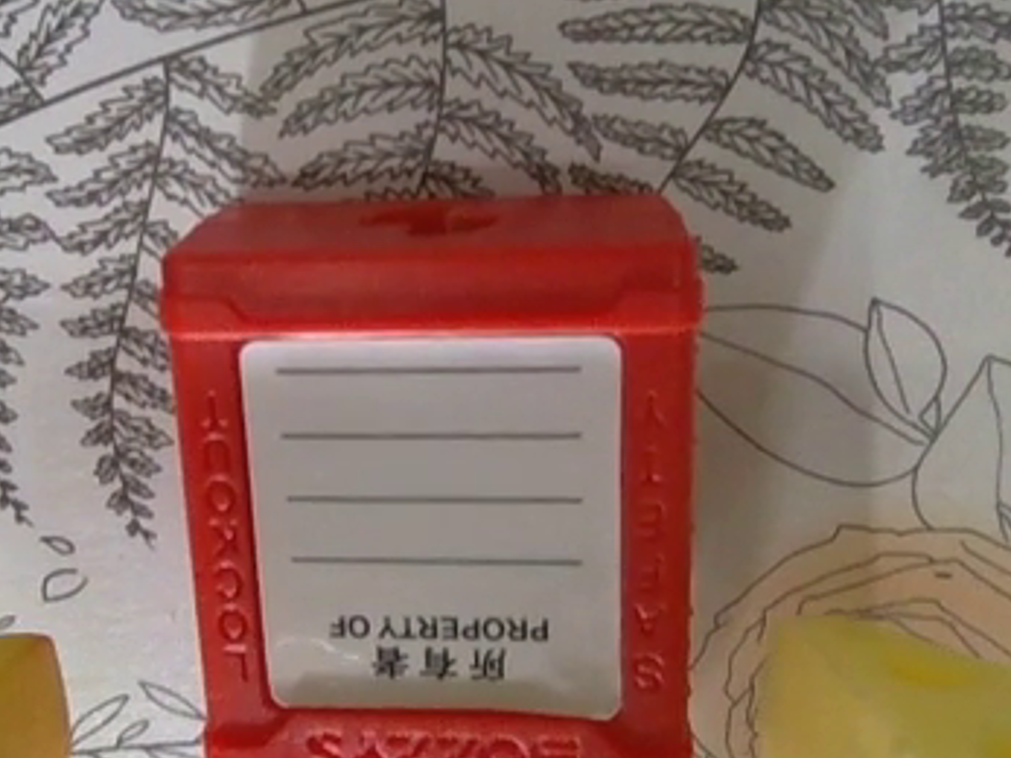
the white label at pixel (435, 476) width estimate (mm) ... 27
